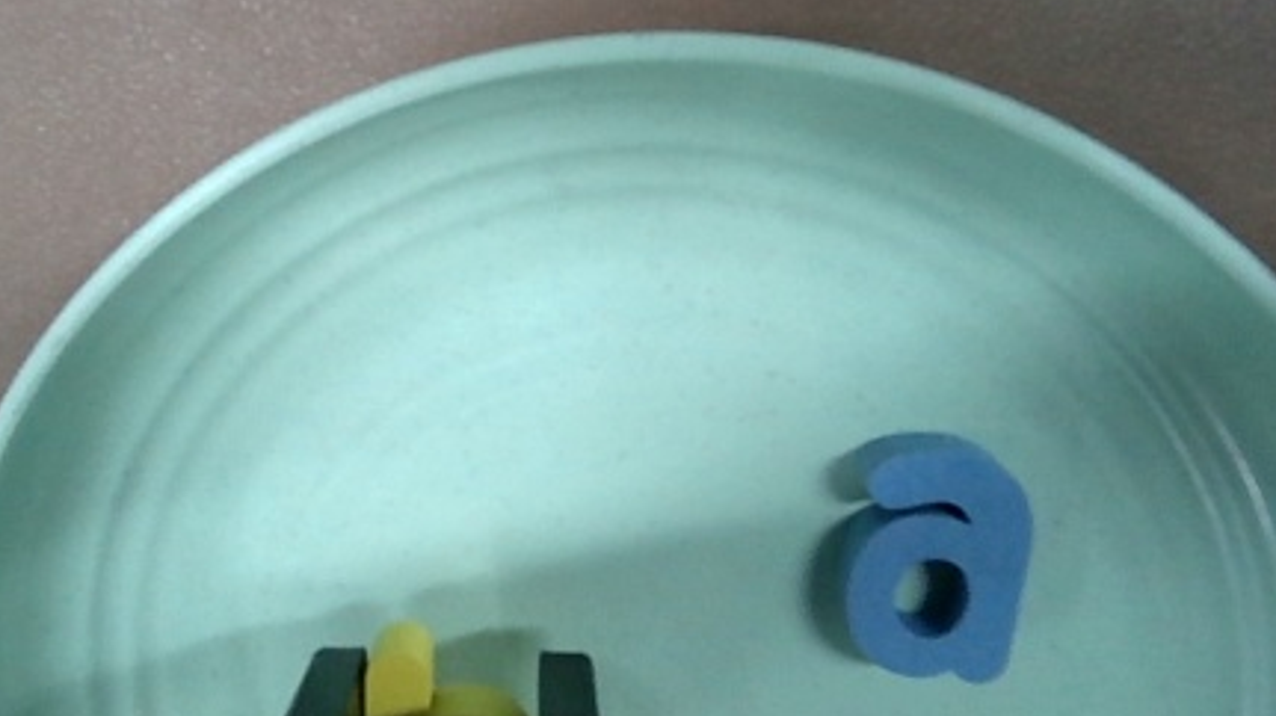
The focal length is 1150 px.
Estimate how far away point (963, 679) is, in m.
0.158
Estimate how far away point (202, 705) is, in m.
0.180
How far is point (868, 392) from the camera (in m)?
0.159
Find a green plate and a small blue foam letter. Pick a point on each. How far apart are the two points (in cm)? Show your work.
Green plate: pixel (507, 359), depth ~ 16.3 cm
Small blue foam letter: pixel (937, 557), depth ~ 15.6 cm
Difference in the image plane ~ 6.4 cm
Depth difference = 16.3 - 15.6 = 0.7 cm
Total distance = sqrt(difference in the image plane**2 + depth difference**2) = sqrt(6.4**2 + 0.7**2) = 6.4 cm
